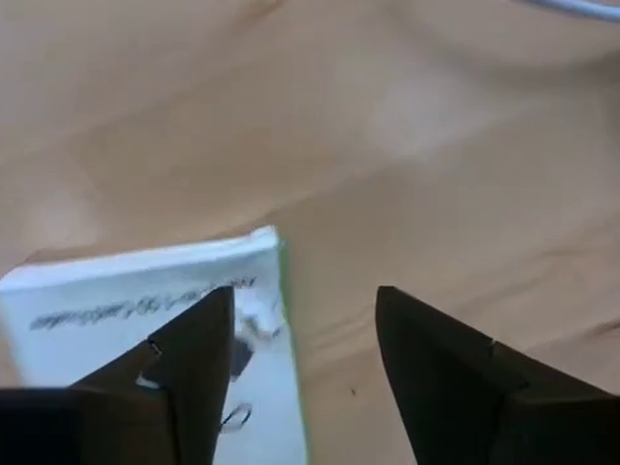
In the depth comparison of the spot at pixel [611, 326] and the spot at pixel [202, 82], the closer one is the spot at pixel [202, 82].
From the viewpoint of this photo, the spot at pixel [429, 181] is 14 centimetres away.
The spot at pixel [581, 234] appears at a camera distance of 16 centimetres.
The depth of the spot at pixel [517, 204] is 15 centimetres.
